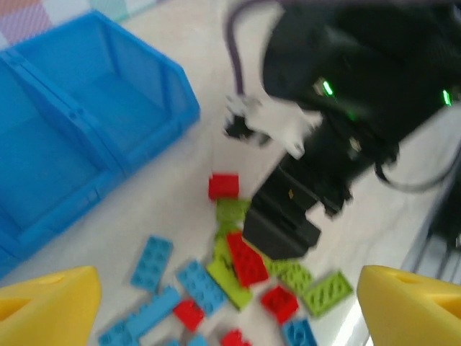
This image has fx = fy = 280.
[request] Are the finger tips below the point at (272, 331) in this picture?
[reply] no
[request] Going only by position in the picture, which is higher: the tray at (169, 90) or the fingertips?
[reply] the tray at (169, 90)
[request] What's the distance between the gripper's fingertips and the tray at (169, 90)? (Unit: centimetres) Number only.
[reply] 40.2
